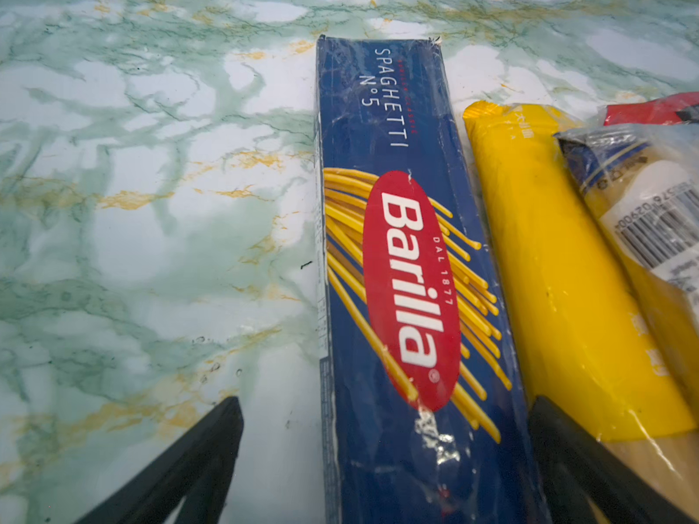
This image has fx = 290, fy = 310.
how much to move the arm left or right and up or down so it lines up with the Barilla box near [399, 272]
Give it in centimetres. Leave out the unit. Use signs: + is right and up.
[+0.7, +3.1]
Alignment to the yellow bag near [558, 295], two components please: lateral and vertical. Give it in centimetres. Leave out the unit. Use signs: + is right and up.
[+7.1, +1.7]
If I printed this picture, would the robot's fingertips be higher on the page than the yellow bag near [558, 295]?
no
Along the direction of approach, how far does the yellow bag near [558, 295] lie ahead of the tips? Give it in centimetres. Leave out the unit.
3.4
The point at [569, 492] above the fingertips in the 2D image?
no
